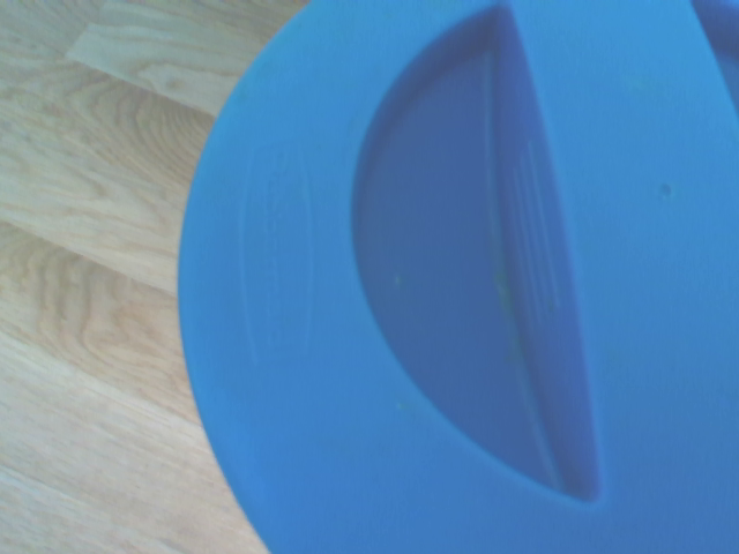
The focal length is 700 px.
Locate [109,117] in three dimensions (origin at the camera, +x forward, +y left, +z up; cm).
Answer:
(39.2, 14.5, 8.5)

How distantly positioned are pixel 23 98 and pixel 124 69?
0.057m

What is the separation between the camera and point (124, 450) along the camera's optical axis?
32.6 centimetres

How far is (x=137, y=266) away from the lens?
1.180ft

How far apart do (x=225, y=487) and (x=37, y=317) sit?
12.7 centimetres

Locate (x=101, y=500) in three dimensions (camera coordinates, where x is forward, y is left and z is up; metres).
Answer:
(0.318, 0.121, -0.103)

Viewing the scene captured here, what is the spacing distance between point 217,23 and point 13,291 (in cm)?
19.0

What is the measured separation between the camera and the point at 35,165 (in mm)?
380

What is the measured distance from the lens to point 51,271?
0.358 meters

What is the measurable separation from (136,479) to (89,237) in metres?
0.127

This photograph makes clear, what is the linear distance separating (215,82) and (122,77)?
52mm

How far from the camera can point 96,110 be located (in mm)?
393

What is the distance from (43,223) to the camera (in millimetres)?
367

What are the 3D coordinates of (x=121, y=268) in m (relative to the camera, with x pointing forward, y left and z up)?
(0.359, 0.127, 0.001)

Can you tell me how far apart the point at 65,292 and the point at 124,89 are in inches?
4.84

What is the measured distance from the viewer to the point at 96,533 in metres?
0.313

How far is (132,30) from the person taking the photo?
41.3 cm

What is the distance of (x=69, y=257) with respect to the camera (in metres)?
0.360
